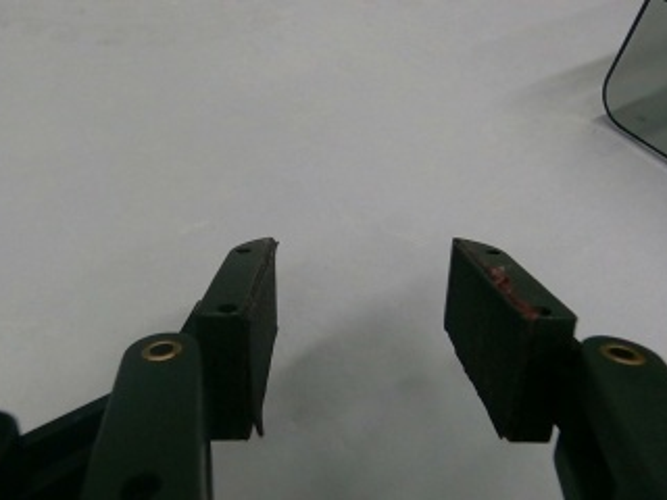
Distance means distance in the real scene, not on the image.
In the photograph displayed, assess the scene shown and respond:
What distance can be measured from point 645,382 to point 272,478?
0.250ft

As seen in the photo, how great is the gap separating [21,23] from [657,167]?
297mm

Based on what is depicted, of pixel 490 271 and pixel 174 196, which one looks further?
pixel 174 196

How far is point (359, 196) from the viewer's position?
0.16 meters

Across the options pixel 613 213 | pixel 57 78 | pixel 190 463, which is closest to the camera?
pixel 190 463

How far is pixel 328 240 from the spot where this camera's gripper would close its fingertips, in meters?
0.03

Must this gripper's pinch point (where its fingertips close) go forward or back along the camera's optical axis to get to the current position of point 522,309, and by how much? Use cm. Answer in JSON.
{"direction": "back", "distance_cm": 4.2}

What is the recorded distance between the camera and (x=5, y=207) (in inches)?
5.89

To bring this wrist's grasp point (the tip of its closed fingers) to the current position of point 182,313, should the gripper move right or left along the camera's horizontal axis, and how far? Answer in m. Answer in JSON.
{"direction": "left", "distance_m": 0.049}

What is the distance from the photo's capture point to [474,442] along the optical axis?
10.7cm

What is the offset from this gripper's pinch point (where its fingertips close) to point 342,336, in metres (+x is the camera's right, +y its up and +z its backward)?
(-0.003, -0.016, -0.010)

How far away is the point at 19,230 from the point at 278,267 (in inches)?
3.41

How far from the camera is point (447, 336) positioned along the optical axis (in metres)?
0.12

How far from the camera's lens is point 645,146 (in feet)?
0.57

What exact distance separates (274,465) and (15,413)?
66 mm

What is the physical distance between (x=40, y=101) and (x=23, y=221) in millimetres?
71

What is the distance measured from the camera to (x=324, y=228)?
0.482 ft

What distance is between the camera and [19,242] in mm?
140

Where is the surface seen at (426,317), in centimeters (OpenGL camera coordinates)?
(2.6, -1.9, -12.7)

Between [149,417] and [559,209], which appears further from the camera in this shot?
[559,209]

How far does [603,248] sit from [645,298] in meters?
0.02

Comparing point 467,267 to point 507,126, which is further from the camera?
point 507,126

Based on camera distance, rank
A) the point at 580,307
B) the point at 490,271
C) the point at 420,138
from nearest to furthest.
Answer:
the point at 490,271 < the point at 580,307 < the point at 420,138

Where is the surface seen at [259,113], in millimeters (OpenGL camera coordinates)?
(-30, 56, -183)

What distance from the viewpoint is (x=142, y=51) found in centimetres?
21.1

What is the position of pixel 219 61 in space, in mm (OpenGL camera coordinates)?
(-52, 87, -206)

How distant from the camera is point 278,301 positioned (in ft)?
0.43
